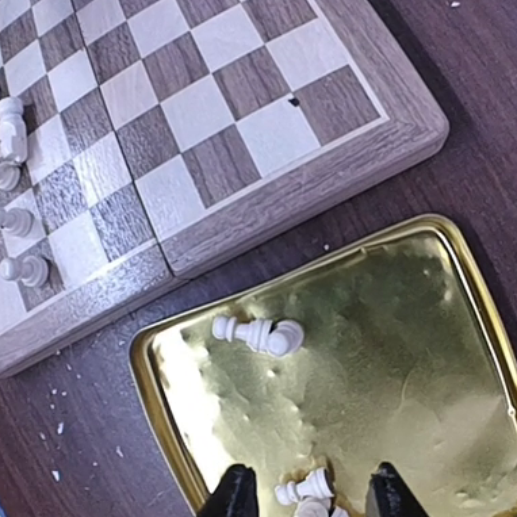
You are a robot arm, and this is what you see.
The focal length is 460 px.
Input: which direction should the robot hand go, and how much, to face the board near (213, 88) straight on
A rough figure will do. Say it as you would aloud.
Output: five centimetres left, then seven centimetres up
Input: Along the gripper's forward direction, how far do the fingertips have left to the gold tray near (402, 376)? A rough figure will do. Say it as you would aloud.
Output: ten centimetres
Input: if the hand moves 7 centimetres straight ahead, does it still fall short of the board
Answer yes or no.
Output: yes
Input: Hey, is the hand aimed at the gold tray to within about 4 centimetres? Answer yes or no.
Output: no
